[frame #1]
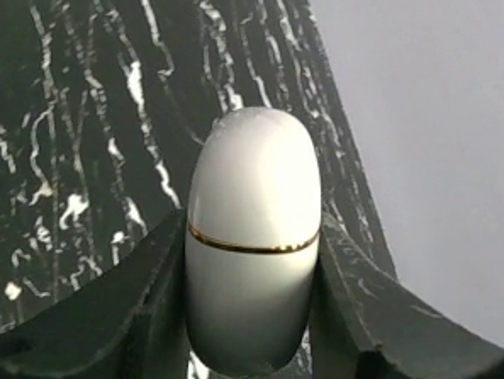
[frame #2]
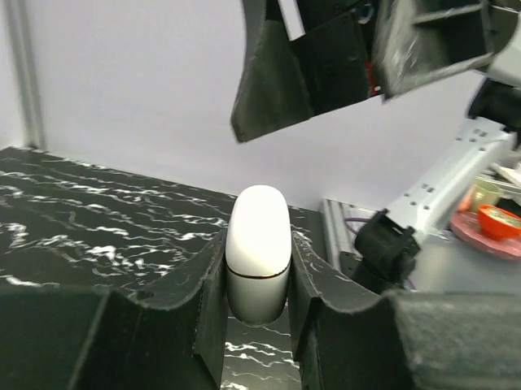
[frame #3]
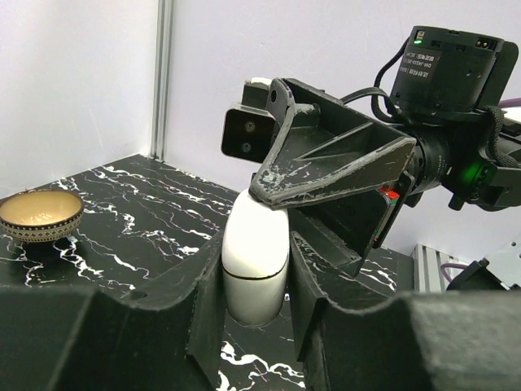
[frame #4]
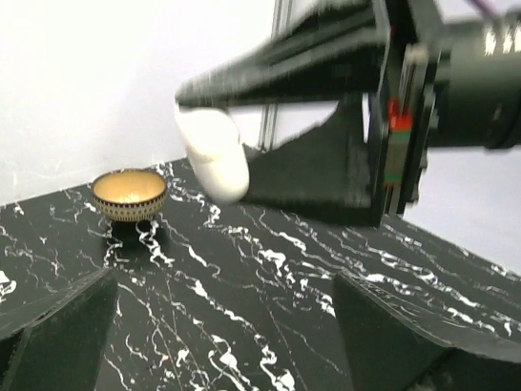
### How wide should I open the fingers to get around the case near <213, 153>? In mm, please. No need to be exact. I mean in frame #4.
about 24 millimetres

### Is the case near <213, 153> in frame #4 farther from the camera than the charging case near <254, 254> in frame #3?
yep

